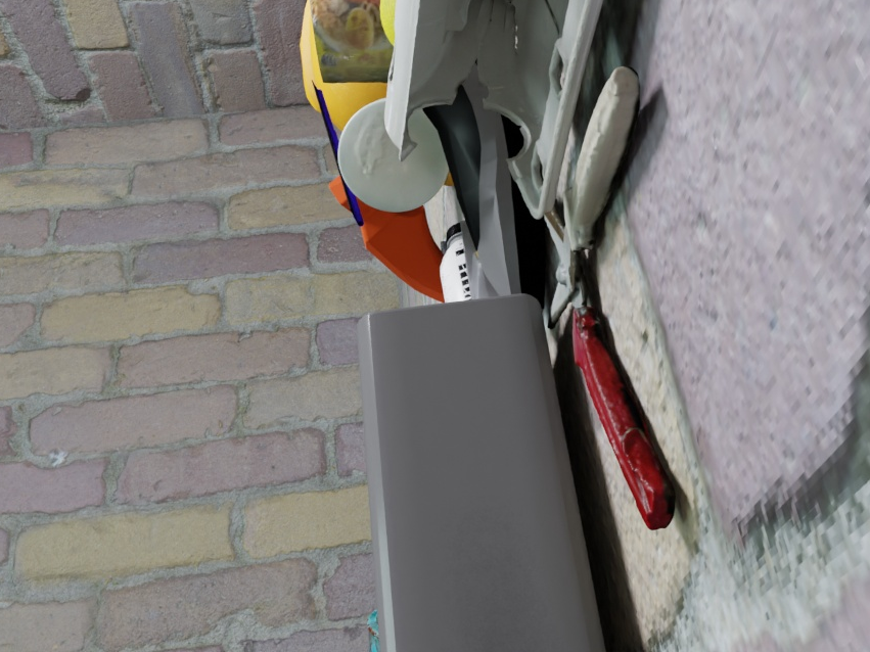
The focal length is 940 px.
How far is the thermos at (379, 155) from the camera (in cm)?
64.2
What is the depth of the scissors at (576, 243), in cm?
35.0
